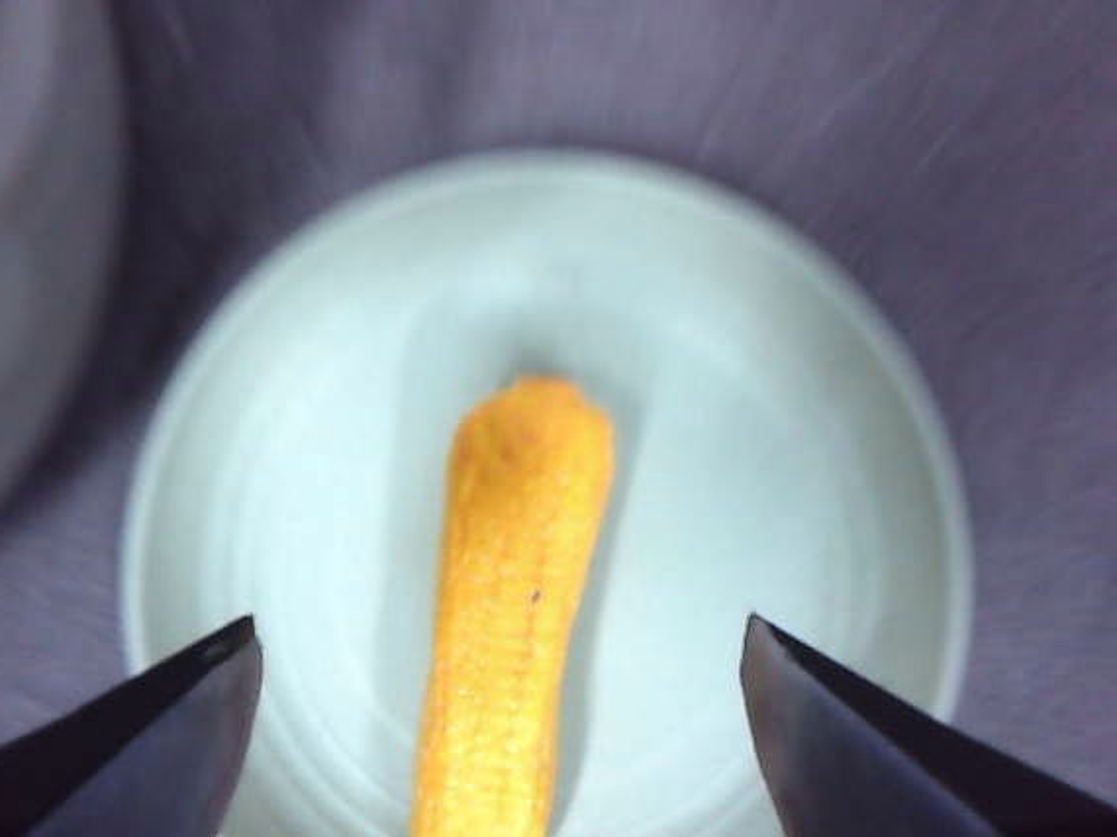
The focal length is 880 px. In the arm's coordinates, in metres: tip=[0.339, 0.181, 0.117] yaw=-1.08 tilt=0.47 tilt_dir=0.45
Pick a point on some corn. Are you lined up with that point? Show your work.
Corn: pixel (532, 455)
Spot straight below the gripper: (495, 611)
Gap right in the picture ≈ 0.008 m
Gap up in the picture ≈ 0.036 m
Picture right, in the arm's axes = (cos(yaw), sin(yaw)) = (cos(-1.08), sin(-1.08)) = (0.471, -0.882)
Picture up, in the arm's axes = (-sin(yaw), cos(yaw)) = (0.882, 0.471)
Move = gap right × picture right + gap up × picture up = 0.008 × (0.471, -0.882) + 0.036 × (0.882, 0.471) = (0.036, 0.010) m
New position = tip + move = (0.339, 0.181) + (0.036, 0.010) = (0.375, 0.191) m
Length of the move = √(0.036² + 0.010²) = 0.037 m
Lined up (within 0.02 m)? 0.037 ≥ 0.02, so no
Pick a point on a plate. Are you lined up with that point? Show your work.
Plate: pixel (788, 491)
Spot straight below the gripper: (495, 611)
Gap right in the picture ≈ 0.078 m
Gap up in the picture ≈ 0.031 m
Picture right, in the arm's axes = (cos(yaw), sin(yaw)) = (cos(-1.08), sin(-1.08)) = (0.471, -0.882)
Picture up, in the arm's axes = (-sin(yaw), cos(yaw)) = (0.882, 0.471)
Move = gap right × picture right + gap up × picture up = 0.078 × (0.471, -0.882) + 0.031 × (0.882, 0.471) = (0.064, -0.054) m
New position = tip + move = (0.339, 0.181) + (0.064, -0.054) = (0.403, 0.127) m
Length of the move = √(0.064² + (-0.054)²) = 0.084 m
Lined up (within 0.02 m)? 0.084 ≥ 0.02, so no
